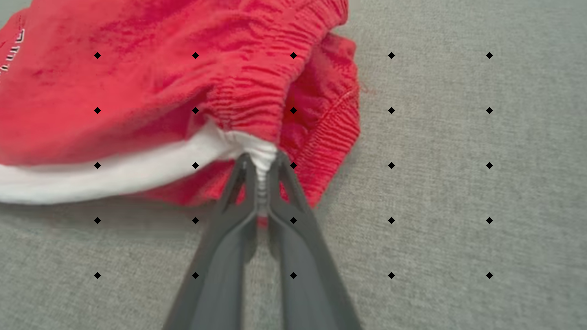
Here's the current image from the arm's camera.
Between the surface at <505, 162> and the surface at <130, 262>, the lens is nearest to the surface at <130, 262>.
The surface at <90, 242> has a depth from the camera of 14.5 centimetres.
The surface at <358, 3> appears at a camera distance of 25.5 centimetres.
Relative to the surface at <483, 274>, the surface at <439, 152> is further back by 3.1 centimetres.
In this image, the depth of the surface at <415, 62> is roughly 20.5 centimetres.
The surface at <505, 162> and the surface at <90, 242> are 19.0 centimetres apart.
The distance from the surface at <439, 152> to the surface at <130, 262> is 14.6 centimetres.
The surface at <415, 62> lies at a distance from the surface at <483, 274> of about 12.4 centimetres.
